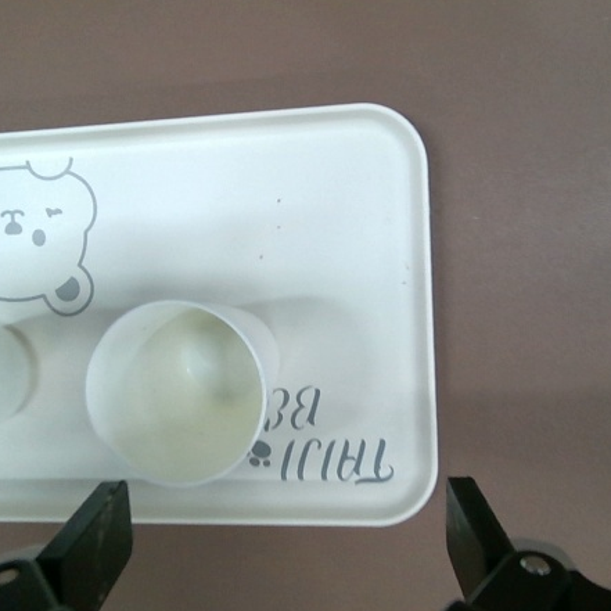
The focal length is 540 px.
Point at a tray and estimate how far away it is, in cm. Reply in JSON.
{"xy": [287, 215], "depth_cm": 29.0}
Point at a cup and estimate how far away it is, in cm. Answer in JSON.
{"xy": [179, 374], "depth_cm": 29.3}
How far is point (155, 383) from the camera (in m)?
0.270
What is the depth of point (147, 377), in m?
0.264
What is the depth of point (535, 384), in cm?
28.4
